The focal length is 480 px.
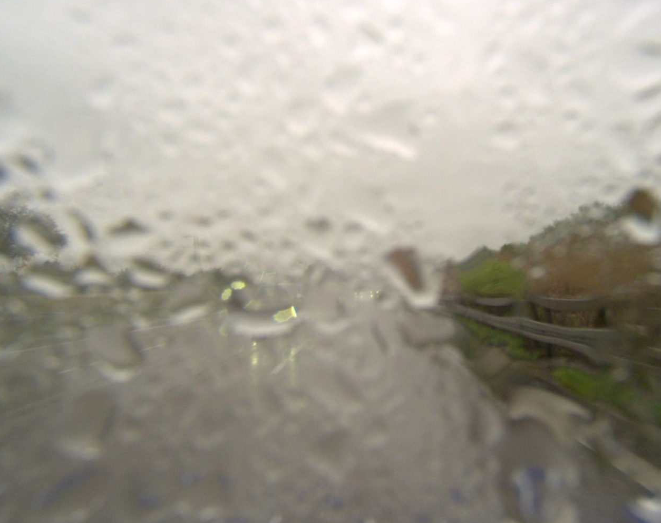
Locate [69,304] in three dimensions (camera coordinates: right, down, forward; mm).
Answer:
(-15898, 2801, 30365)

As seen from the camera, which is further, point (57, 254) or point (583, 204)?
point (583, 204)

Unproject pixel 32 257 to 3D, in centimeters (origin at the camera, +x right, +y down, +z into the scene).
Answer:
(-2882, -10, 4867)

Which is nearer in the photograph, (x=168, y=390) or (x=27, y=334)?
(x=168, y=390)

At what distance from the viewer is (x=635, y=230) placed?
182ft

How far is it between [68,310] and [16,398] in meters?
22.6

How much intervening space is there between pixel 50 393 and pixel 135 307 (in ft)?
98.0

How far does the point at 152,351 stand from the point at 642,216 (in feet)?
193

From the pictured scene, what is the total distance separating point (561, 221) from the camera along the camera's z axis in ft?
245

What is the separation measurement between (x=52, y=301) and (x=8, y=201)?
29177mm

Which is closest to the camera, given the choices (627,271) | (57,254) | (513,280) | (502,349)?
(627,271)

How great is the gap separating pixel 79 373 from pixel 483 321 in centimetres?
943

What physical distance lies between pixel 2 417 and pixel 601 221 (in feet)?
233

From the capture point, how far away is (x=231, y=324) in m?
24.1

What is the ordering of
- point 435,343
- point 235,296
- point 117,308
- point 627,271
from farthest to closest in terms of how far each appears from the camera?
point 235,296 → point 117,308 → point 435,343 → point 627,271

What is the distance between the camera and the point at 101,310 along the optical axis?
31.6 meters

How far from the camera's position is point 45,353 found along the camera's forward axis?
1490 cm

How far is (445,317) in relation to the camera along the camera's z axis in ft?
61.1

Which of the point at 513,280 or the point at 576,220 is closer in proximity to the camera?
the point at 513,280

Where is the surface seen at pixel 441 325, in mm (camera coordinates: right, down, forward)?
(3972, 2281, 16470)

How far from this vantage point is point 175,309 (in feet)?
140

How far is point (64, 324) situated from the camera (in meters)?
26.3

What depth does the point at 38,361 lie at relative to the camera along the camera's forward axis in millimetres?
12965
